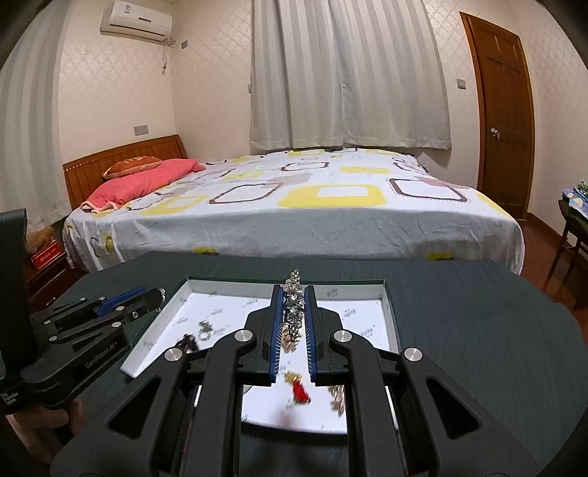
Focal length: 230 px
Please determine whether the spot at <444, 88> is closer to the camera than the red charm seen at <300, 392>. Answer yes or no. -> No.
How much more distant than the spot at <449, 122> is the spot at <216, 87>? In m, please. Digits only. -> 0.35
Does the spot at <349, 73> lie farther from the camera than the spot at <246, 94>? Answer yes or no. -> No.
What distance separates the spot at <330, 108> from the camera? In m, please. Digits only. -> 1.52
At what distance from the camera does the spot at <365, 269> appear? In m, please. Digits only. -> 0.42
